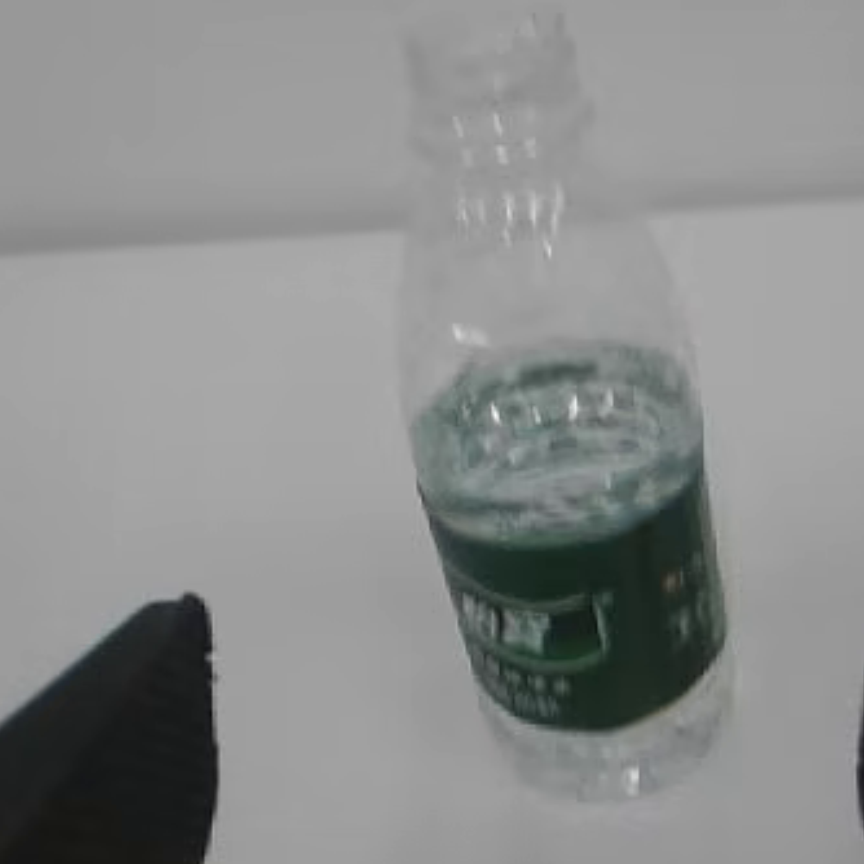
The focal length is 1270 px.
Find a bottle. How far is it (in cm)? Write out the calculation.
Location: (544, 350)
Edges: (410, 429), (693, 385)
Size in the image = sqrt((693 - 410)^2 + (429 - 385)^2) = 286 px
Physical size: about 5.7 cm
Distance = focal length * physical size / size in the image = 1270 * 5.7 / 286 = 25.3 cm
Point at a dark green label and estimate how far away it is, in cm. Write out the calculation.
Location: (583, 635)
Edges: (461, 631), (719, 588)
Size in the image = sqrt((719 - 461)^2 + (631 - 588)^2) = 262 px
Physical size: about 5.5 cm
Distance = focal length * physical size / size in the image = 1270 * 5.5 / 262 = 26.7 cm
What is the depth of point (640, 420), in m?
0.24
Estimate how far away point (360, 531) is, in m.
0.38
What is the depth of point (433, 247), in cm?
23.3
